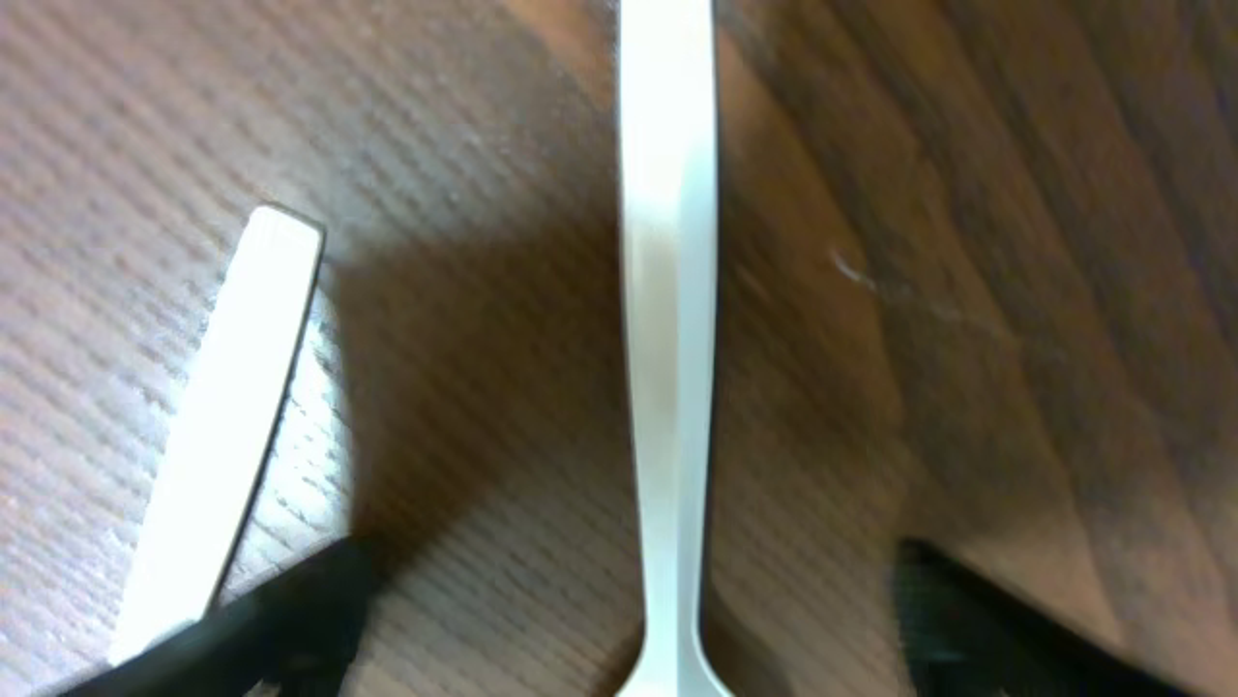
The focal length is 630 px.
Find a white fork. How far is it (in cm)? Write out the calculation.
Position in the image: (668, 119)
Edges: (627, 348), (712, 348)
Size in pixels = 712 - 627 = 85 px
Physical size ≈ 1.1 cm
Depth = focal length · physical size / size in pixels = 630 · 1.1 / 85 = 8.2 cm
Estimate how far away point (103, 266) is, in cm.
7.8
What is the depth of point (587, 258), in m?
0.08
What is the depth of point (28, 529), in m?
0.09
